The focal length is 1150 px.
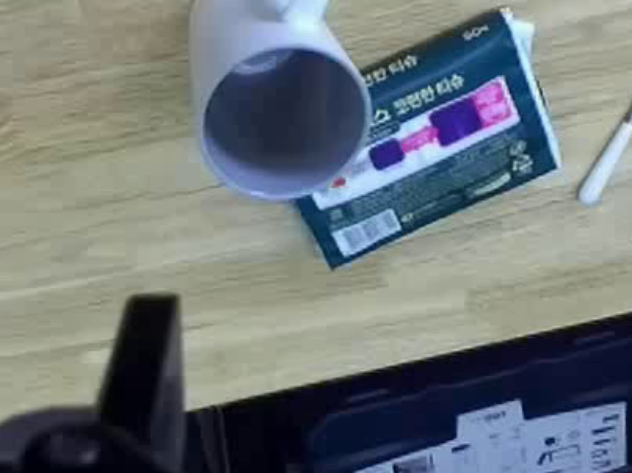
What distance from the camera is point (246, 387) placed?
2.653 ft

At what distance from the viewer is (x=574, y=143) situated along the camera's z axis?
0.740m

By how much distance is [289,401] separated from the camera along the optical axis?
1.164 meters

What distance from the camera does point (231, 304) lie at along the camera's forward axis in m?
0.765

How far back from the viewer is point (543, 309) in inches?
32.08

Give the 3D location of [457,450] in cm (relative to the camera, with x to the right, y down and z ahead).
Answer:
(14.5, 22.0, 119.6)

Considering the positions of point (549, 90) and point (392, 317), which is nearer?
point (549, 90)

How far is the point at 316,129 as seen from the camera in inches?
23.49

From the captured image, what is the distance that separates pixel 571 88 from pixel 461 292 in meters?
0.163

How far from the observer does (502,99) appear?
0.677 m

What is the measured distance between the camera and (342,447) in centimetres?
116.1

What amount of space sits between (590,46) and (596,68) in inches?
0.65

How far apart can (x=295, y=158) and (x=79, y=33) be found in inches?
6.03

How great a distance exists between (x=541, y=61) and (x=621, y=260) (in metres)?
0.175

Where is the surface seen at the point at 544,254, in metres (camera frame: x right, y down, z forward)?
(0.155, 0.012, 0.788)

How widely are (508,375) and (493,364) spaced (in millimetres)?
19

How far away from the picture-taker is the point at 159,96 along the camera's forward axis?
670mm

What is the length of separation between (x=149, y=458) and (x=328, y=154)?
46.8cm

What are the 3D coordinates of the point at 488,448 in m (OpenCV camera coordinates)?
(0.178, 0.220, 1.203)
